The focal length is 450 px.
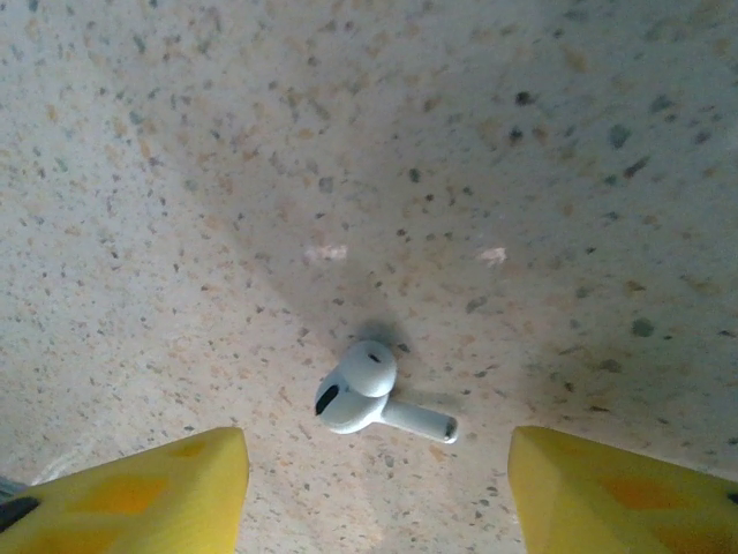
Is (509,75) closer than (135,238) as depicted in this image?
Yes

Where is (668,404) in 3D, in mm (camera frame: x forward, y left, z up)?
(82, -55, -23)

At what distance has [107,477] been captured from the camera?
71 mm

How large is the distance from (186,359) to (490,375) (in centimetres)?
9.2

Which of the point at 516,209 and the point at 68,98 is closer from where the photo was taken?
the point at 516,209

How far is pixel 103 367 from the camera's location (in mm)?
162

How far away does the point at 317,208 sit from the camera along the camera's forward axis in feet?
0.292

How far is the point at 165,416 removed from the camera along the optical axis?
0.537 ft

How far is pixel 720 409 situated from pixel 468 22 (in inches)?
3.04

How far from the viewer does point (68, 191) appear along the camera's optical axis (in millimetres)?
116

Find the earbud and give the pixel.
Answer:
[367, 396]

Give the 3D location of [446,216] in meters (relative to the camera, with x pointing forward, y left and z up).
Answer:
(0.080, -0.013, 0.011)

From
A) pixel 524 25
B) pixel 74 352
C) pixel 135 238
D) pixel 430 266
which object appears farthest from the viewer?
pixel 74 352

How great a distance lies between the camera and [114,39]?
0.283 feet

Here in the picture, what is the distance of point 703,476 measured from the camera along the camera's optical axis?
67 mm

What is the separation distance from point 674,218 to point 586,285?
1.7 cm

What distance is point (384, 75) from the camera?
71 millimetres

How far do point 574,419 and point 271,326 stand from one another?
0.237 ft
